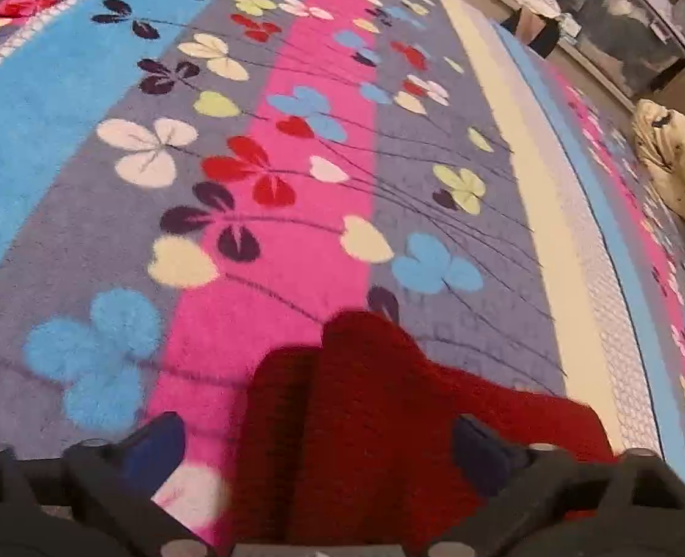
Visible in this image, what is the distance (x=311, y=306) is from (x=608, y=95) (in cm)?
214.6

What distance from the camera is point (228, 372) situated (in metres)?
0.22

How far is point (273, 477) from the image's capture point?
0.579 ft

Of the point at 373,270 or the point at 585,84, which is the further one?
the point at 585,84

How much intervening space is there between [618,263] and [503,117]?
0.28 m

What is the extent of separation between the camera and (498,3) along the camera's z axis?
1544 mm

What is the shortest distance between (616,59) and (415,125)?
6.314 ft

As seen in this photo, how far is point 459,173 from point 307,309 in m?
0.27

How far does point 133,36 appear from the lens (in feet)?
1.07

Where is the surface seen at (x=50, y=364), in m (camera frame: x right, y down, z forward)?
(-0.132, 0.037, 0.173)

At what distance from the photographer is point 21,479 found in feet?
0.23

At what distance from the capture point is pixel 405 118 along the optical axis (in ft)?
1.54

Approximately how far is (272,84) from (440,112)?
231mm

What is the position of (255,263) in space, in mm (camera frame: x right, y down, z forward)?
(-52, -9, 267)

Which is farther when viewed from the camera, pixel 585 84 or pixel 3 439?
pixel 585 84

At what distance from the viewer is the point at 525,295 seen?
0.40 meters

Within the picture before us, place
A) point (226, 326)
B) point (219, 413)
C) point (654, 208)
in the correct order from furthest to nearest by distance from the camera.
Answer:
1. point (654, 208)
2. point (226, 326)
3. point (219, 413)

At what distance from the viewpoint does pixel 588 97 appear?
1314mm

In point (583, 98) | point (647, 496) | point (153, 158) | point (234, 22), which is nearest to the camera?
point (647, 496)

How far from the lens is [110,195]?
0.783 ft

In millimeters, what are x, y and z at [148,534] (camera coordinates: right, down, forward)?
(-30, 40, 59)

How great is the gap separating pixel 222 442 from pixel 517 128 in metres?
0.65

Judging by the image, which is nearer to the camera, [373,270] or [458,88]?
[373,270]
